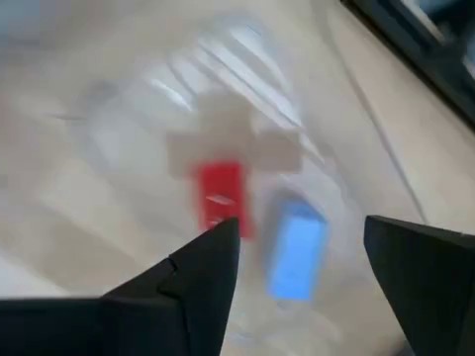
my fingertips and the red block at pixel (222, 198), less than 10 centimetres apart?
Yes.

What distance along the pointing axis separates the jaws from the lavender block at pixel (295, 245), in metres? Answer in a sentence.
To be level with the lavender block at pixel (295, 245), the gripper must still advance 0.077 metres.

